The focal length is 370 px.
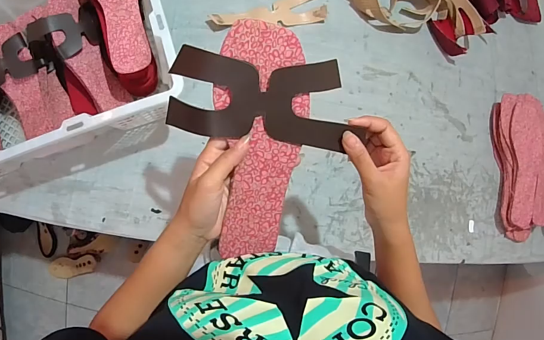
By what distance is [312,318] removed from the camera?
25.6cm

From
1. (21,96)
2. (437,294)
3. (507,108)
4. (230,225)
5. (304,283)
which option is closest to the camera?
(304,283)

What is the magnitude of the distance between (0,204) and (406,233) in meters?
0.670

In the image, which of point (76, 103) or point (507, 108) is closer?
point (76, 103)

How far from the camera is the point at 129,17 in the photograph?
0.460 meters

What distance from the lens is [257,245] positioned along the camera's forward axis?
37.5 centimetres

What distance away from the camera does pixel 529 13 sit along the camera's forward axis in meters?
0.676

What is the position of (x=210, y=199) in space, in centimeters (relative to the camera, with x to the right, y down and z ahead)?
(-5.4, 2.6, 31.8)

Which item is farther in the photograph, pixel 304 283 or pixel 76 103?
pixel 76 103

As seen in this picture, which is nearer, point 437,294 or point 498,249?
point 498,249

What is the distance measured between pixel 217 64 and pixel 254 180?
0.115 meters

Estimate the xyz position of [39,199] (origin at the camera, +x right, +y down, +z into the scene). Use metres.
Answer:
(-0.410, 0.059, 0.557)

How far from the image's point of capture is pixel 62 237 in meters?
1.213

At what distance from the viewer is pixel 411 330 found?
351mm

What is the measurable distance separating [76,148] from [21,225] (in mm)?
905

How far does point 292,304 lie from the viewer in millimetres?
269

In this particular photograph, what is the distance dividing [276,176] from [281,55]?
114 millimetres

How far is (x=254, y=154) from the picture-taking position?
13.38 inches

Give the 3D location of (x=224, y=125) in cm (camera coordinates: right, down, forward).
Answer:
(-4.3, -4.0, 33.0)

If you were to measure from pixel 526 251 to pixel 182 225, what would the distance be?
73.0cm

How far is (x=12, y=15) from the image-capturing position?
0.518 m

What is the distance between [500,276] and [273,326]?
5.367 ft

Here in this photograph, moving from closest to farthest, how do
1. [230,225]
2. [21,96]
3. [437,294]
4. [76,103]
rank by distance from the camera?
[230,225], [21,96], [76,103], [437,294]
